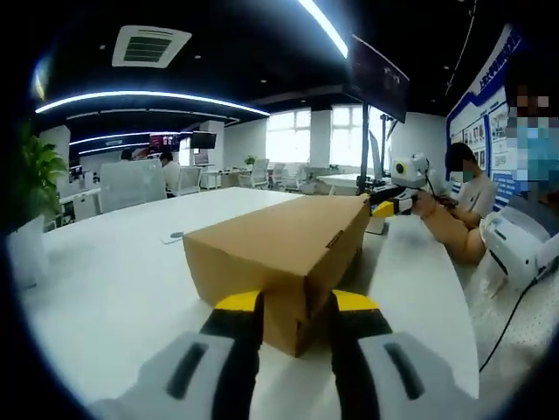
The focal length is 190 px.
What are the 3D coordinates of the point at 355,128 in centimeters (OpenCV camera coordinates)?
(158.0, -210.0, 405.5)

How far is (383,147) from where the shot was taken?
1.508 m

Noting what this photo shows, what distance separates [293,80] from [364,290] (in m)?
4.058

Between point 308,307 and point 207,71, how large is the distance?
3573 millimetres

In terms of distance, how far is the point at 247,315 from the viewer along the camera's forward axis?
3.26 inches

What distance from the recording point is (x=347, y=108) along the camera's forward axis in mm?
4046

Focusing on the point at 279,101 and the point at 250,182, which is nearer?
the point at 250,182

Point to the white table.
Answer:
[114, 289]

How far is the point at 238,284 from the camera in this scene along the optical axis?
0.134 m

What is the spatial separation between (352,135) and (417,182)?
4.423 meters

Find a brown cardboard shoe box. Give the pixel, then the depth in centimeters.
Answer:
(279, 249), 13.2 centimeters

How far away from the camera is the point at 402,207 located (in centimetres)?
31.1

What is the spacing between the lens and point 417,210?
0.356m

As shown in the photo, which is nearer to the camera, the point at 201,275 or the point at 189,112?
the point at 201,275

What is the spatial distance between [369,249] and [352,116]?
4.645m

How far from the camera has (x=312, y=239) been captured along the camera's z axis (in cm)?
15.0

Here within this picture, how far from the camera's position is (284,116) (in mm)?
4939

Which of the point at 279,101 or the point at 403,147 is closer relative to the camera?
the point at 403,147

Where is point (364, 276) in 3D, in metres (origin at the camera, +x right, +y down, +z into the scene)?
(0.116, 0.103, 0.267)
